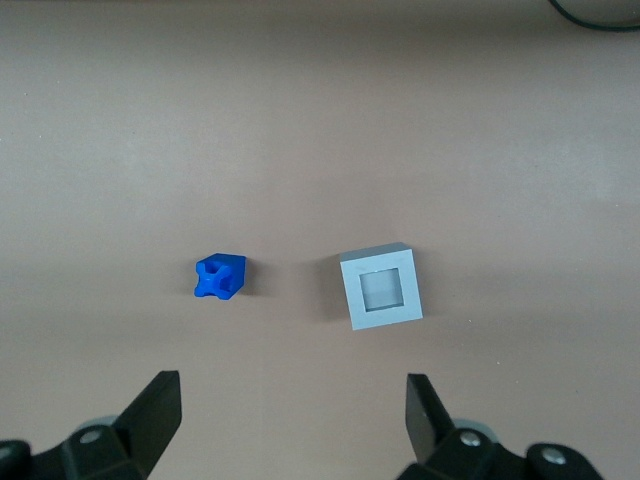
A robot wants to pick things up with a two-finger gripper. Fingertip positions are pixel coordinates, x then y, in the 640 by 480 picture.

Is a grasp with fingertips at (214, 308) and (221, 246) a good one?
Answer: Yes

